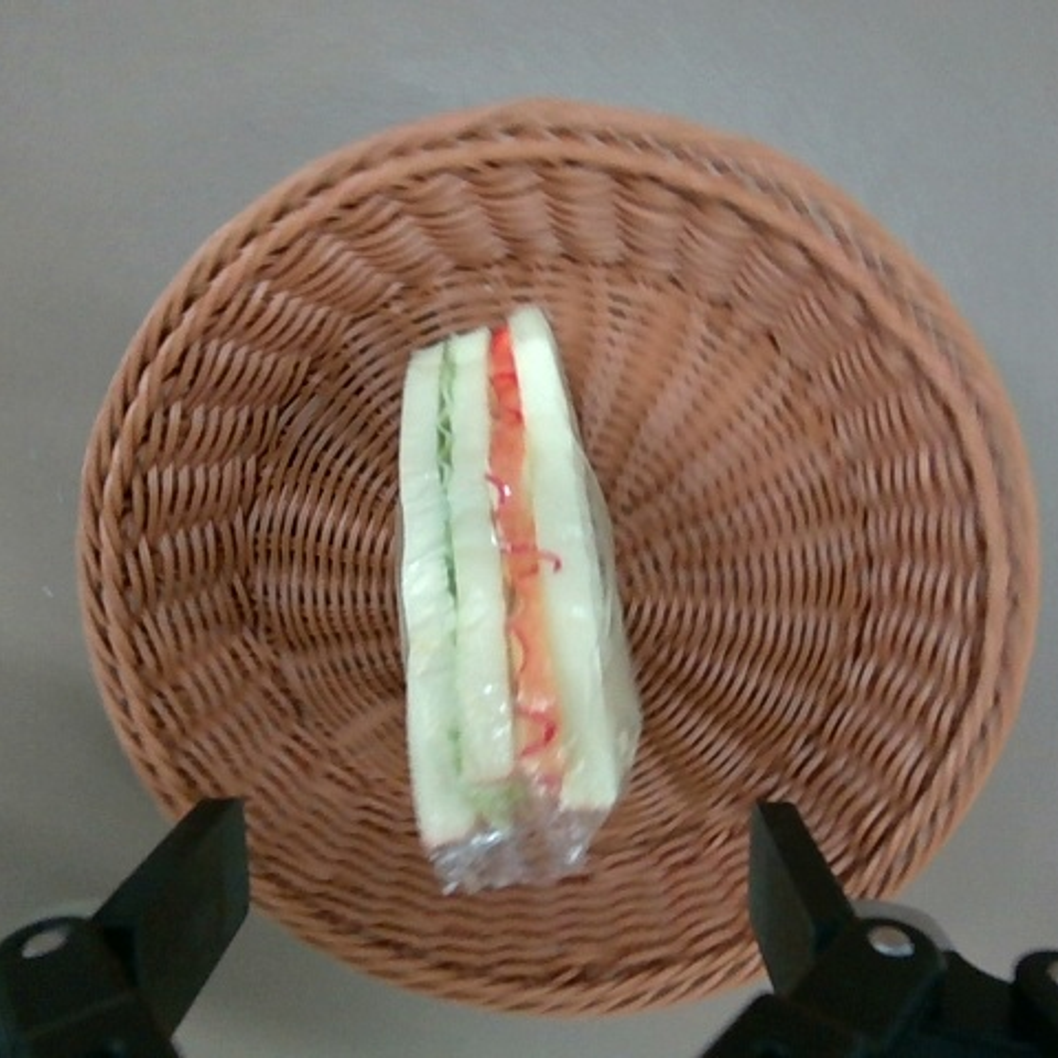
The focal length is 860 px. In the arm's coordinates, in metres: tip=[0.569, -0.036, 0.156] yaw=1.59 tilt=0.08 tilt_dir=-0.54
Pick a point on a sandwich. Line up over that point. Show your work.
Sandwich: at (514, 594)
Going straight down, the gripper lands at: (519, 739)
Error right in the image: about -0.002 m
Error up in the image: about 0.028 m
Image right, in the arm's axes = (cos(yaw), sin(yaw)) = (cos(1.59), sin(1.59)) = (-0.019, 1.000)
Image up, in the arm's axes = (-sin(yaw), cos(yaw)) = (-1.000, -0.019)
Move = error right * image right + error up * image up = -0.002 * (-0.019, 1.000) + 0.028 * (-1.000, -0.019) = (-0.028, -0.003) m
Goal = tip + move = (0.569, -0.036) + (-0.028, -0.003) = (0.541, -0.039) m
Length of the move = sqrt((-0.028)^2 + (-0.003)^2) = 0.028 m
Lined up before the move (within 0.02 m)? 0.028 >= 0.02, so no
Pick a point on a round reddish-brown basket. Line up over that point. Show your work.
Round reddish-brown basket: at (849, 554)
Going straight down, the gripper lands at: (519, 739)
Error right in the image: about 0.104 m
Error up in the image: about 0.015 m
Image right, in the arm's axes = (cos(yaw), sin(yaw)) = (cos(1.59), sin(1.59)) = (-0.019, 1.000)
Image up, in the arm's axes = (-sin(yaw), cos(yaw)) = (-1.000, -0.019)
Move = error right * image right + error up * image up = 0.104 * (-0.019, 1.000) + 0.015 * (-1.000, -0.019) = (-0.017, 0.104) m
Goal = tip + move = (0.569, -0.036) + (-0.017, 0.104) = (0.552, 0.068) m
Length of the move = sqrt((-0.017)^2 + 0.104^2) = 0.105 m
Lined up before the move (within 0.02 m)? 0.105 >= 0.02, so no
